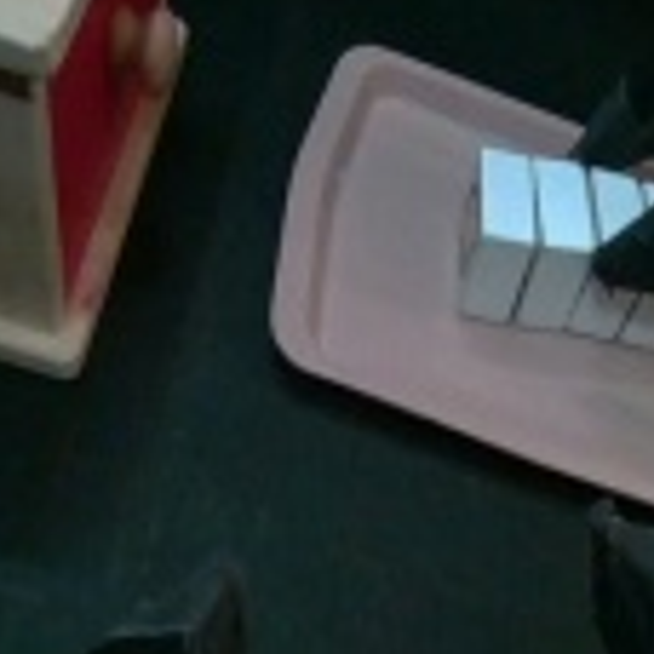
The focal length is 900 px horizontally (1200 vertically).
Prompt: Estimate depth: the point at (x=358, y=444).
Response: About 33.5 centimeters from the camera.

Prompt: Find the depth of the point at (x=530, y=2).
Response: The depth is 49.0 centimeters.

Prompt: How much distance separates the camera from the plate at (x=387, y=243)?
Response: That's 38.4 centimeters.

Prompt: How far does the camera sit from the point at (x=163, y=559)?
Response: Somewhere near 30.1 centimeters.

Prompt: Seen from the camera, which is farther off, the point at (x=501, y=249) or the point at (x=255, y=94)?
Response: The point at (x=255, y=94).

Prompt: Estimate the distance that separates the point at (x=501, y=249) and the plate at (x=387, y=243).
Response: My estimate is 5.4 centimeters.

Prompt: The point at (x=605, y=364) is how far from the camera?
Response: Maybe 37.3 centimeters.

